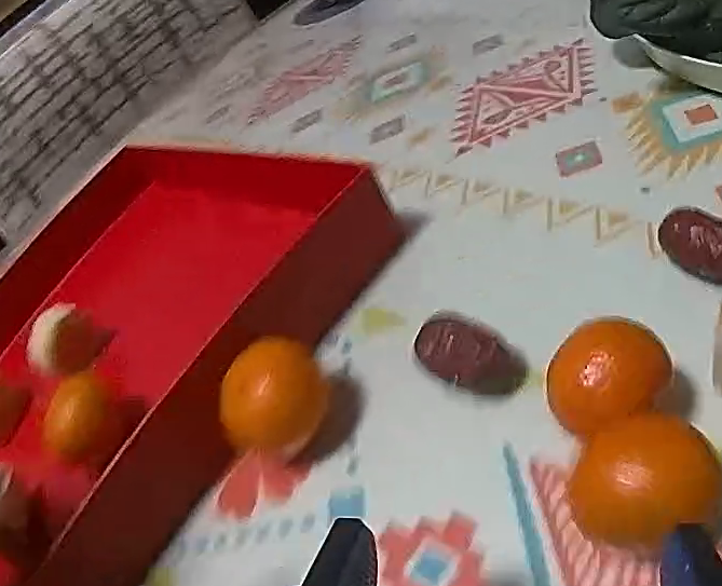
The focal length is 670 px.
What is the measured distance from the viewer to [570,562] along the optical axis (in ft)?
0.478

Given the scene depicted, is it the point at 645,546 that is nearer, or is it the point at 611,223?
the point at 645,546

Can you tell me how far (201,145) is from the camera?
43.8 cm

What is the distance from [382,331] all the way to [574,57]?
0.186 meters

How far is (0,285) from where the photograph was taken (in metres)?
0.363

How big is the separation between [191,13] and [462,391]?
2.387ft

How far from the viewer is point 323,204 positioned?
11.22 inches

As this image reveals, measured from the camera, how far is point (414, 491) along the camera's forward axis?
181mm

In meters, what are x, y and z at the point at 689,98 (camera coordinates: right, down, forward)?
(0.136, -0.088, 0.252)

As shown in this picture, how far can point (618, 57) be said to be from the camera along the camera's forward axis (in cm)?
29.9

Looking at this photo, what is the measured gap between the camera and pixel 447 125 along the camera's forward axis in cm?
31.3

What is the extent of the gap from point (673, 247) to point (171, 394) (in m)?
0.163

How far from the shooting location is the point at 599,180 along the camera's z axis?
0.780ft

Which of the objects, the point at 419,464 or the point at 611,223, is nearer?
the point at 419,464

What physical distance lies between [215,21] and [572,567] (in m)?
0.800

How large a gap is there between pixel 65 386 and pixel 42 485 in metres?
0.058

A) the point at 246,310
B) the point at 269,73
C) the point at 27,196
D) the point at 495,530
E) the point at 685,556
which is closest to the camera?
the point at 685,556

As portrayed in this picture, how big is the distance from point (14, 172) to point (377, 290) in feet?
1.966

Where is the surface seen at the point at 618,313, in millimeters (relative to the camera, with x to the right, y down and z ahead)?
(78, 6, 191)

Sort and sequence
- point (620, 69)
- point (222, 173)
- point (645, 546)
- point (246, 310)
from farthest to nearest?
1. point (222, 173)
2. point (620, 69)
3. point (246, 310)
4. point (645, 546)

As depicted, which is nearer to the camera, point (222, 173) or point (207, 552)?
point (207, 552)

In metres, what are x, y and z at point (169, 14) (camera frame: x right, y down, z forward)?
(-0.249, -0.341, 0.746)

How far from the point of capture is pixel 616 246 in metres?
0.211
